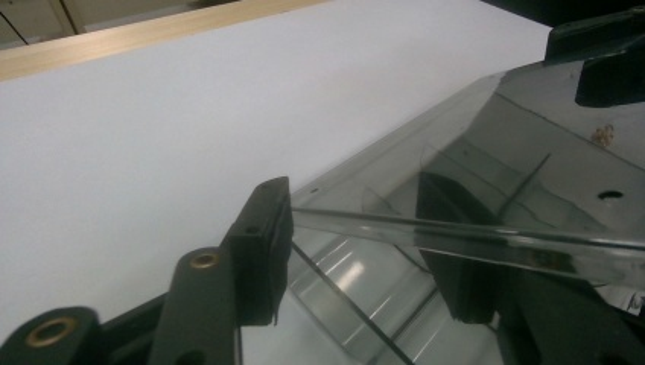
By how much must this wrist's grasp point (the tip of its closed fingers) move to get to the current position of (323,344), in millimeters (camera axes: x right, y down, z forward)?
(-9, 66, 37)

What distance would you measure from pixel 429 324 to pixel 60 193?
217 millimetres

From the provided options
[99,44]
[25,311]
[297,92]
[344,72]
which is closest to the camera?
[25,311]

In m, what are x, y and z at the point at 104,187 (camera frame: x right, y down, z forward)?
(-0.131, 0.003, 0.197)

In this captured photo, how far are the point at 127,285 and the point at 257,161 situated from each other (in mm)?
104

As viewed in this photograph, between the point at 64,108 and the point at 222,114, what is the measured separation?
11.3 centimetres

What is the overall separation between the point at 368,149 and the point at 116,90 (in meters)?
0.203

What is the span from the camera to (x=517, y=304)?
0.198ft

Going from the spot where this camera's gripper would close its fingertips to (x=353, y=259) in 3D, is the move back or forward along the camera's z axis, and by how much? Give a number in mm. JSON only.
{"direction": "forward", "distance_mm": 66}

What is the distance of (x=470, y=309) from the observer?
0.073 metres

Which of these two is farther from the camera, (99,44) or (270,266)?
(99,44)

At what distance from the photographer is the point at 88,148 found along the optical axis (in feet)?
0.711

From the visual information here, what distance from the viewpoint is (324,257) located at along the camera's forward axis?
17.9cm

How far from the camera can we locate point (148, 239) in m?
0.177

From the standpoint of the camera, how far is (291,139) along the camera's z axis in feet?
0.794

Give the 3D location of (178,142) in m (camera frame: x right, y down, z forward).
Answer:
(-0.100, -0.028, 0.229)

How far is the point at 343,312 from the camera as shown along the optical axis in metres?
0.160

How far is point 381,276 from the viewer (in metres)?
0.175

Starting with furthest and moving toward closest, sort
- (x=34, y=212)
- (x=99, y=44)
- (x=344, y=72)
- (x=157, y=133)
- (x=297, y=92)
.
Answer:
(x=99, y=44) > (x=344, y=72) > (x=297, y=92) > (x=157, y=133) > (x=34, y=212)

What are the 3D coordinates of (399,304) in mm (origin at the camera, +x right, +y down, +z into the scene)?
(38, 61, 165)

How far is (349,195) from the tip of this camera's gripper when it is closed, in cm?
9.4

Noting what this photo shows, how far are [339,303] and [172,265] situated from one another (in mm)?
88

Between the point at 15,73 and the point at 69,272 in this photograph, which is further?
the point at 15,73

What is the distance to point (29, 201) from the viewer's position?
7.32 inches

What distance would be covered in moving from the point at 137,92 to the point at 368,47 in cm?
22.6

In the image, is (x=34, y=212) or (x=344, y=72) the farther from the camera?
(x=344, y=72)

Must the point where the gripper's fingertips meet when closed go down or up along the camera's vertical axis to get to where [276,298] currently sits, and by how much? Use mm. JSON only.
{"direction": "down", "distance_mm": 21}
